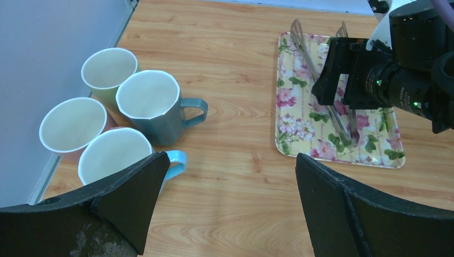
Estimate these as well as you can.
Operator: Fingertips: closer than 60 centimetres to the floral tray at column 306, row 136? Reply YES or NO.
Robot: YES
